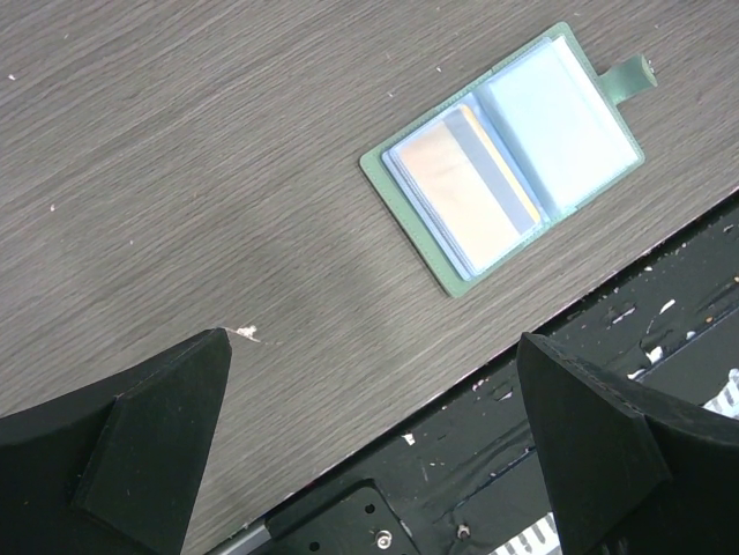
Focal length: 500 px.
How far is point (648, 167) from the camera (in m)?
0.331
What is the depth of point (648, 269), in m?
0.335
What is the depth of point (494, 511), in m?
0.322
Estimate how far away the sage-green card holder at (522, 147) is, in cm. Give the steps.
Actual size ≈ 17.9 cm
Edge pixels: (404, 230), (648, 63)
Size in pixels = √((648 − 404)² + (230 − 63)²) = 296 px
Depth = focal length × actual size ÷ size in pixels = 500 × 17.9 ÷ 296 = 30.2 cm
